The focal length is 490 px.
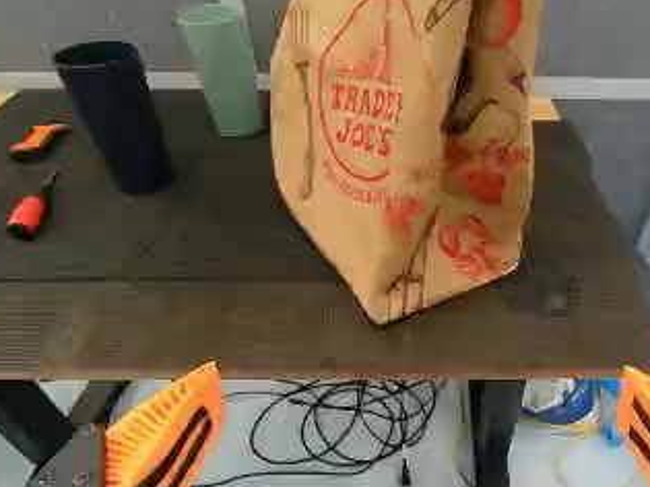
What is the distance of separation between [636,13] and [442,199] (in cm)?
64.2

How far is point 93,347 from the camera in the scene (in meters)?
0.493

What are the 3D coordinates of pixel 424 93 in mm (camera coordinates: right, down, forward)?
(72, -106, 352)

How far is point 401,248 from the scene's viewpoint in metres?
0.429

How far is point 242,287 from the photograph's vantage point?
1.759 feet

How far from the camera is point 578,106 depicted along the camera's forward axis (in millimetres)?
880

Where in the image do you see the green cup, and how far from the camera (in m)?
(223, 73), 0.750 m

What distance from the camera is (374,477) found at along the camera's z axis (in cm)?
99.4

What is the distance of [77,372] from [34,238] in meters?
0.240

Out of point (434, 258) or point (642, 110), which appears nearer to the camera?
point (434, 258)

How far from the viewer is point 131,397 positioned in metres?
1.277

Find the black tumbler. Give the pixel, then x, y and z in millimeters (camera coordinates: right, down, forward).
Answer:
(114,116), at (-235, -144, 637)

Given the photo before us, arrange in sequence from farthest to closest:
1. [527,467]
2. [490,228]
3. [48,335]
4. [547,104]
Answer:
[527,467] → [547,104] → [48,335] → [490,228]

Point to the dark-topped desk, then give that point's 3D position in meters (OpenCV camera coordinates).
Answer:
[13, 318], at (-0.295, 0.076, 0.538)

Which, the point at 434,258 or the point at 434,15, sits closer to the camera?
the point at 434,15

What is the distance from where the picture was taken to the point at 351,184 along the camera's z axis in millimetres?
525

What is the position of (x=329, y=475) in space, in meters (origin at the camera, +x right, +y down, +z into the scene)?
(0.011, 0.489, 1.017)

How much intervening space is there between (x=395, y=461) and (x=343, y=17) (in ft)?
2.818

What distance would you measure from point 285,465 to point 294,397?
0.173 metres

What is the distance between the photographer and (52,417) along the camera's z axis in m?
1.066
